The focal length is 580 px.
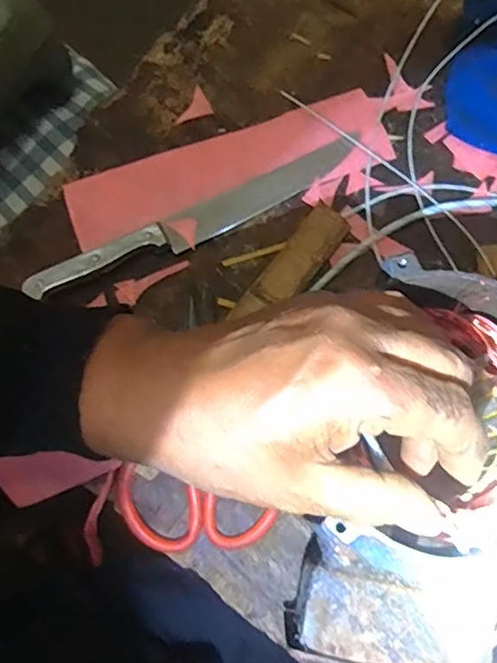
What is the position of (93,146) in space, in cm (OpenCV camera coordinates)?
(-13.3, -15.9, 50.0)

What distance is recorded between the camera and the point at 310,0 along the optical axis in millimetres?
519

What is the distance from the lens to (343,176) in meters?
0.483

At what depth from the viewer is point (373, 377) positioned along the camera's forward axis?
20.0 cm

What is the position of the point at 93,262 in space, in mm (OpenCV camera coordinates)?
(-119, -53, 449)

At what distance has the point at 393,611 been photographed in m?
0.281

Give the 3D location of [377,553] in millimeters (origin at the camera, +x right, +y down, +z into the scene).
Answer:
(58, 100, 262)

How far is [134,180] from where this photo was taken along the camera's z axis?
0.482 meters

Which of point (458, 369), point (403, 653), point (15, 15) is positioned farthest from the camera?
point (15, 15)

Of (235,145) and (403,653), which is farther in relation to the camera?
(235,145)

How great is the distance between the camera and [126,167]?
48.7 centimetres

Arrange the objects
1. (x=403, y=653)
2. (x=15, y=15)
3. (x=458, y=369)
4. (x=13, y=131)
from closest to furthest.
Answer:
(x=458, y=369) → (x=403, y=653) → (x=15, y=15) → (x=13, y=131)

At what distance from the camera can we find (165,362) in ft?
0.758

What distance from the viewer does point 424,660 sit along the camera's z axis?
10.76 inches

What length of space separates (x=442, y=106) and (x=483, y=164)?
2.44 inches

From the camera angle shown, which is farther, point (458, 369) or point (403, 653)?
point (403, 653)

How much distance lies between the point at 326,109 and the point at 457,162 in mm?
121

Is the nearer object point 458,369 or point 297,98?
point 458,369

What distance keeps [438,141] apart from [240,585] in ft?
1.266

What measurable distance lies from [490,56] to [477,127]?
0.215ft

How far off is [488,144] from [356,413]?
379mm

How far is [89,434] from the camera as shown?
228mm

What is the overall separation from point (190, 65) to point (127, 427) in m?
0.396
